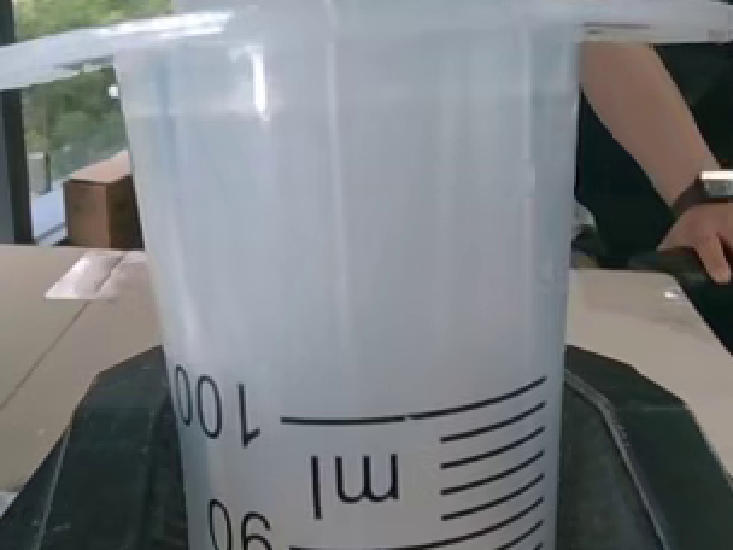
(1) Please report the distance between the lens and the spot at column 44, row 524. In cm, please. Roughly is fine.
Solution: Roughly 7cm.
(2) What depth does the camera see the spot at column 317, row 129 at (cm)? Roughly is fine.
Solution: I'd say 7cm.
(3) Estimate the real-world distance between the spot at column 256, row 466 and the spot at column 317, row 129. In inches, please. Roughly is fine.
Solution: Roughly 1in in a straight line.
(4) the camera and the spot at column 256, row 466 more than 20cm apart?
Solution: Nope
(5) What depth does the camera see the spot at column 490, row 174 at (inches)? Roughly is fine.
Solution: It's roughly 3in from the lens.
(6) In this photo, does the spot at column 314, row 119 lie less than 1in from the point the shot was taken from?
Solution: Nope
